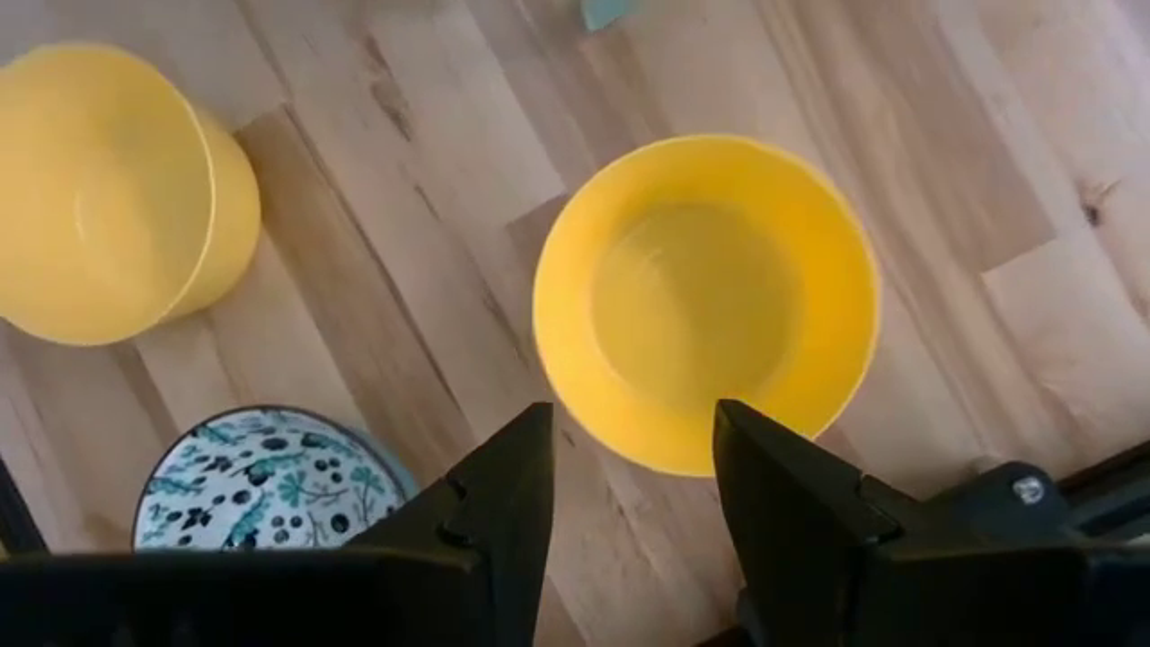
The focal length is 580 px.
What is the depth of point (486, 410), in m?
0.262
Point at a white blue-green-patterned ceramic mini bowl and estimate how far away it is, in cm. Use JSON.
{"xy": [270, 478], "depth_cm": 25.9}
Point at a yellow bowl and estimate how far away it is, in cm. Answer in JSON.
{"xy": [708, 277], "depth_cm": 24.5}
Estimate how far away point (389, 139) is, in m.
0.262
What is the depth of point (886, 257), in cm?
23.9
